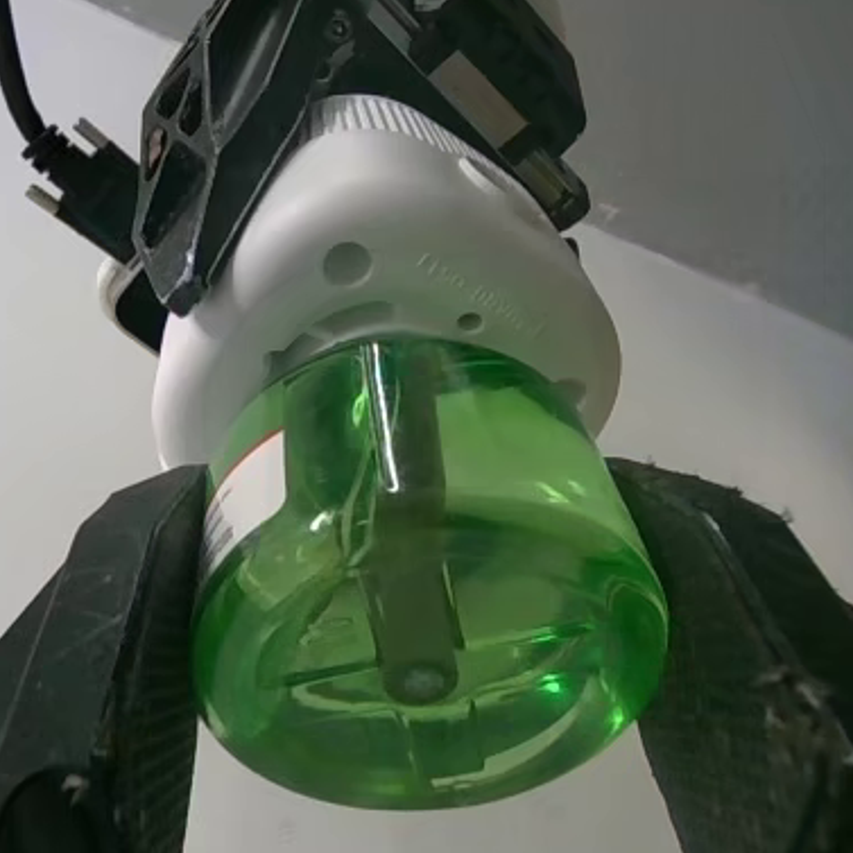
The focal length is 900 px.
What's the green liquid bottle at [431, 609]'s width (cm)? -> My estimate is 3.7 cm.
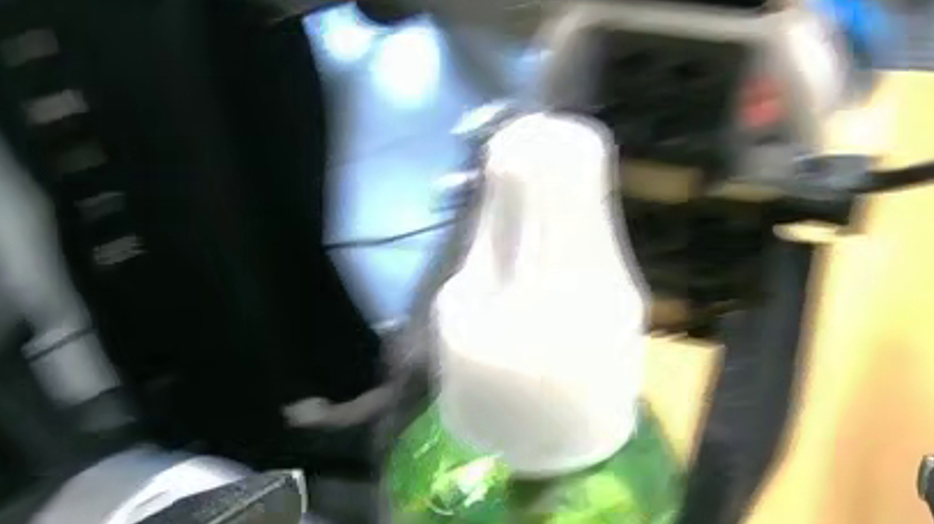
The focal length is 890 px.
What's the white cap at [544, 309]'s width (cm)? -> My estimate is 2.5 cm.
